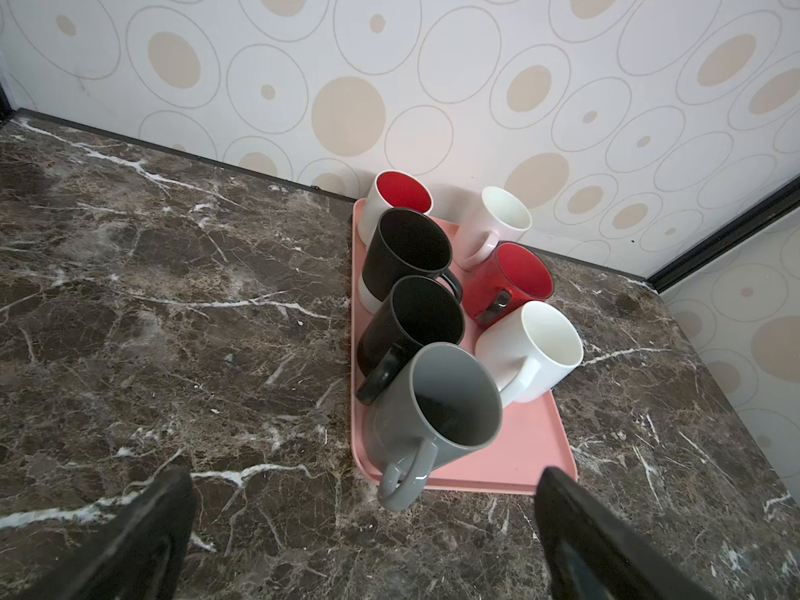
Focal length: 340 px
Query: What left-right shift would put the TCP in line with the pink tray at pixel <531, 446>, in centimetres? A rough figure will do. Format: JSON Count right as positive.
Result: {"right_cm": 20}
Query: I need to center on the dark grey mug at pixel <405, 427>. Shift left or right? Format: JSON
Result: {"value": "right"}
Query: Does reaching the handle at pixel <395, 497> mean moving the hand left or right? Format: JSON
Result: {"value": "right"}
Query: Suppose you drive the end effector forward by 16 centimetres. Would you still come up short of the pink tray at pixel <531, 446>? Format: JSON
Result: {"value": true}
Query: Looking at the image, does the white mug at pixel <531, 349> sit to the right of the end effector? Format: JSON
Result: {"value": true}
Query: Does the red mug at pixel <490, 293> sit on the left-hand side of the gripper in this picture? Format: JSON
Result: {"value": false}
